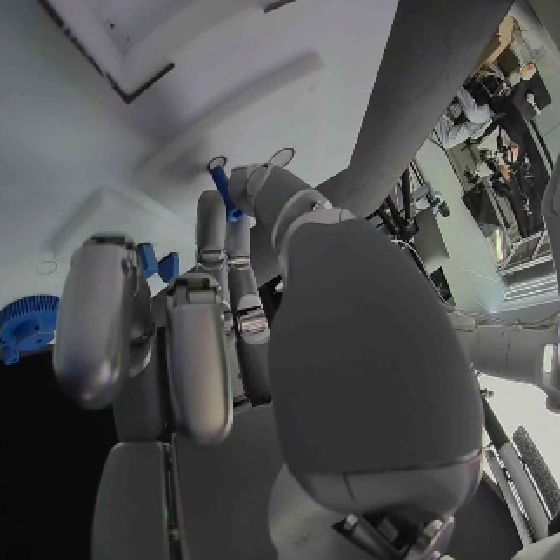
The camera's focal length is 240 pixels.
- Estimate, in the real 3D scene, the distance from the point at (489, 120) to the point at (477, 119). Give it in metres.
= 0.186
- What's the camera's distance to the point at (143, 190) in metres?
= 0.116
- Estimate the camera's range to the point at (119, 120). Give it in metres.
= 0.075
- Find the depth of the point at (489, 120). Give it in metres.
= 1.577
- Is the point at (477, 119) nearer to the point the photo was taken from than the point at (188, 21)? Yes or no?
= no
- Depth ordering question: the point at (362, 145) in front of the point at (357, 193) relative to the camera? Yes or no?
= yes
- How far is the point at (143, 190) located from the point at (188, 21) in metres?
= 0.088
